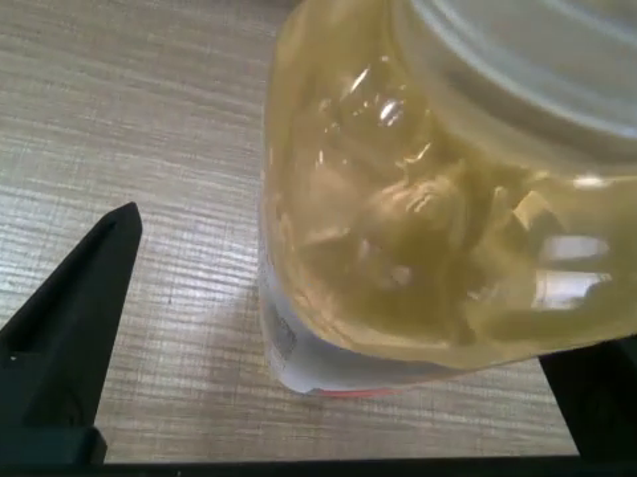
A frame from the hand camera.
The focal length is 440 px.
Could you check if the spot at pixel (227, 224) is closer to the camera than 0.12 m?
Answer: No.
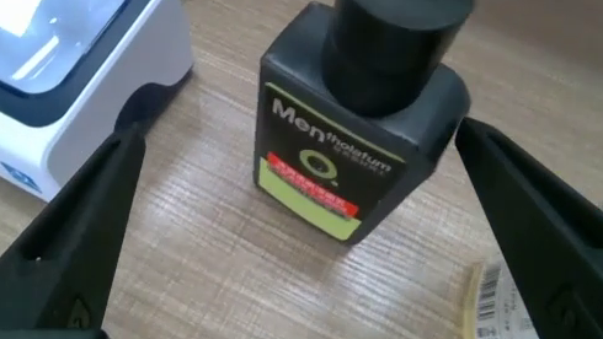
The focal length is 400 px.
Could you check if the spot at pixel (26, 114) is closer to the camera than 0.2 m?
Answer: Yes.
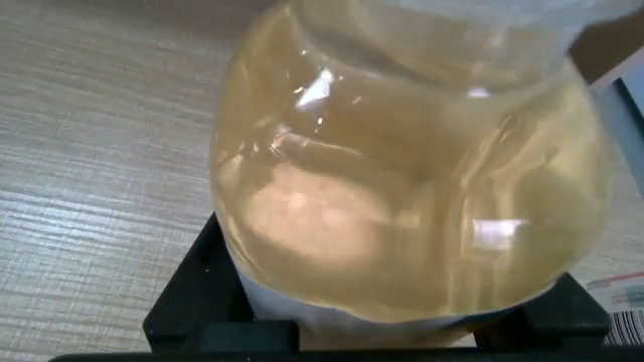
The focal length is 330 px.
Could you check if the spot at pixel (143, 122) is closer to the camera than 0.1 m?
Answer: No.
